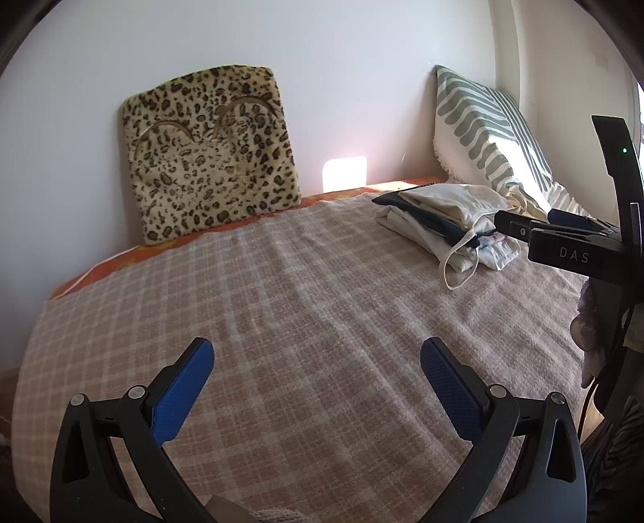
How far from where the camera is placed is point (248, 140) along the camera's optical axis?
0.448m

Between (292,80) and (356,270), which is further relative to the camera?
(292,80)

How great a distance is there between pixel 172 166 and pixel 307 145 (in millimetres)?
325

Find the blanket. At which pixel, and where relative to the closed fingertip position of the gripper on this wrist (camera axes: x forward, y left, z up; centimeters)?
(282, 302), offset (15.0, 4.0, -0.7)

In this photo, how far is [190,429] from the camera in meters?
0.159

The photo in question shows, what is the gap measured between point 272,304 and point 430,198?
272mm

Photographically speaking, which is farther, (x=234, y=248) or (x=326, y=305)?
(x=234, y=248)

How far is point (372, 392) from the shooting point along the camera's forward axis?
0.187 m

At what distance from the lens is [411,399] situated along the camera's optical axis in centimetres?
17.8

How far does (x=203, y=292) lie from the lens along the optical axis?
0.297m

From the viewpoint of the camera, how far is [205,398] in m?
0.186

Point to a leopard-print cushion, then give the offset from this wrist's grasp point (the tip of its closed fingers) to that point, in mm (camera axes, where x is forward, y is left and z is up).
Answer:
[209,153], offset (306, 221, 267)

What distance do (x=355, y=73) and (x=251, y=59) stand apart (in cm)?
26.6

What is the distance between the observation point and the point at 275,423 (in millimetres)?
170

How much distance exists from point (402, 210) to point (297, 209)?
219 millimetres

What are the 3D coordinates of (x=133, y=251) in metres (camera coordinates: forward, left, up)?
(0.425, 0.397, 0.032)

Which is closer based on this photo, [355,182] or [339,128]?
[339,128]

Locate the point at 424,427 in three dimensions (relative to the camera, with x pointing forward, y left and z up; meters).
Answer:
(0.155, -0.086, -0.131)

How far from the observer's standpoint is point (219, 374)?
207 mm
